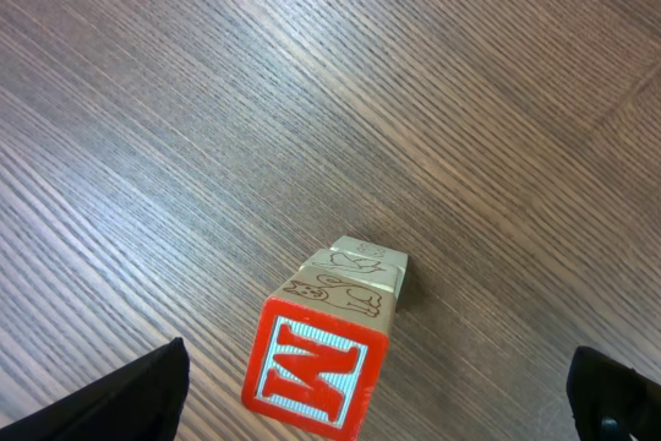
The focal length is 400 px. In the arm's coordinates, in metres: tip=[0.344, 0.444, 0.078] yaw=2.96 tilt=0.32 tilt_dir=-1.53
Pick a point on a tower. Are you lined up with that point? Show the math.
Tower: at (327, 331)
Where the gripper would land: (377, 365)
Offset right in the picture ~ -0.011 m
Offset up in the picture ~ 0.010 m
Picture right, in the arm's axes = (cos(yaw), sin(yaw)) = (cos(2.96), sin(2.96)) = (-0.984, 0.181)
Picture up, in the arm's axes = (-sin(yaw), cos(yaw)) = (-0.181, -0.984)
Move = offset right * picture right + offset up * picture up = -0.011 * (-0.984, 0.181) + 0.010 * (-0.181, -0.984) = (0.009, -0.012) m
Goal = tip + move = (0.344, 0.444) + (0.009, -0.012) = (0.353, 0.432) m
Distance to move = sqrt(0.009**2 + (-0.012)**2) = 0.015 m
Lined up (within 0.02 m)? 0.015 < 0.02, so yes
